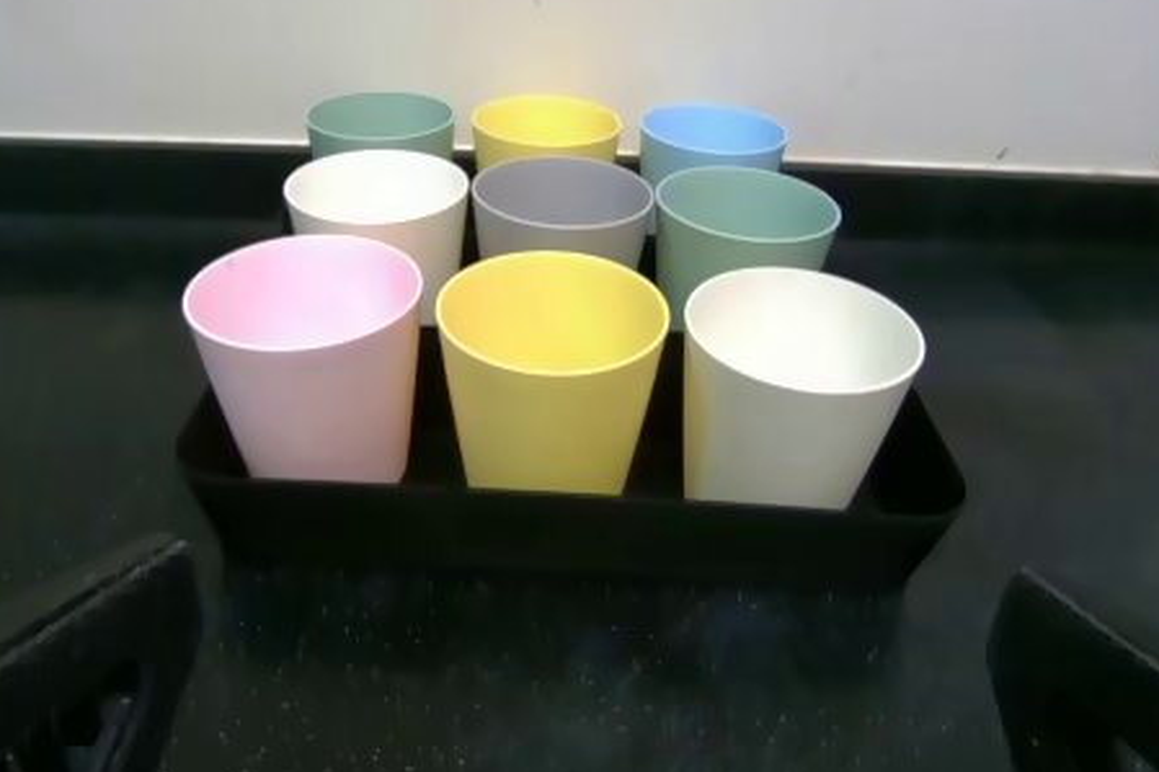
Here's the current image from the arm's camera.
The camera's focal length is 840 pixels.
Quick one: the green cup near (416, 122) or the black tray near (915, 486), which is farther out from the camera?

the green cup

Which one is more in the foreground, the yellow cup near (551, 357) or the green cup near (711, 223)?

the yellow cup

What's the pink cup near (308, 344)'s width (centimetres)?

6.6cm

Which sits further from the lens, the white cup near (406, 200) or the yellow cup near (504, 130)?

the yellow cup

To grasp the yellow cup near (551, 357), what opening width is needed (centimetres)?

6.5cm

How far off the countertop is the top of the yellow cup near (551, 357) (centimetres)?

8.9cm

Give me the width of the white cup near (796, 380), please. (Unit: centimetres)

6.3cm

